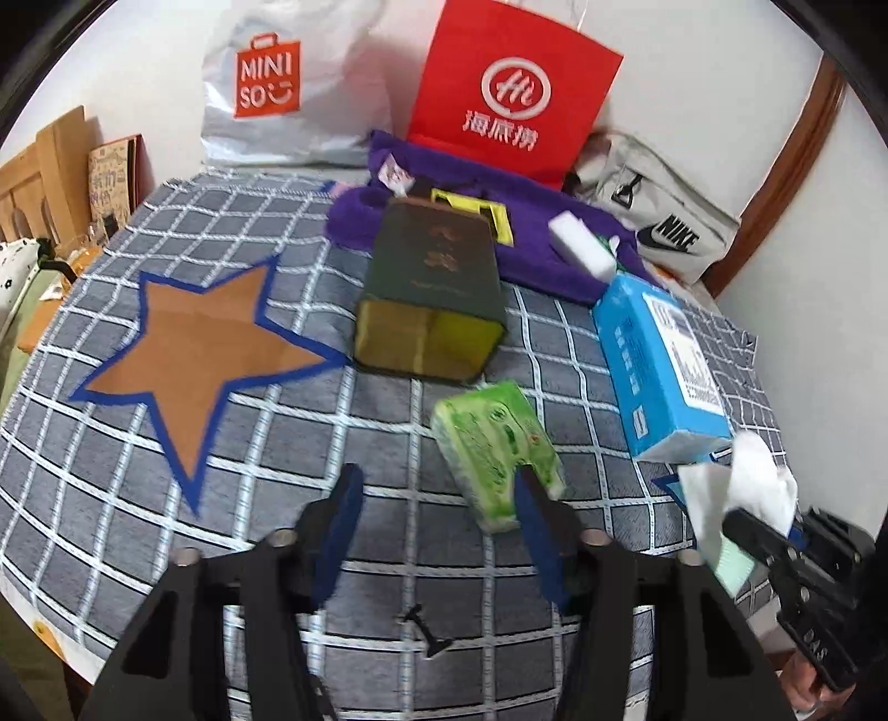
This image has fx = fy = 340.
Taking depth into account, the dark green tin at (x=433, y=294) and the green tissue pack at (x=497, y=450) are 86 millimeters apart.
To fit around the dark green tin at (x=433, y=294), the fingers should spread 76 millimeters.
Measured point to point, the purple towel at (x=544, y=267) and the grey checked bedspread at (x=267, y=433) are 249 millimeters apart.
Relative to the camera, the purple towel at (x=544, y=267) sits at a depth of 273 millimeters.
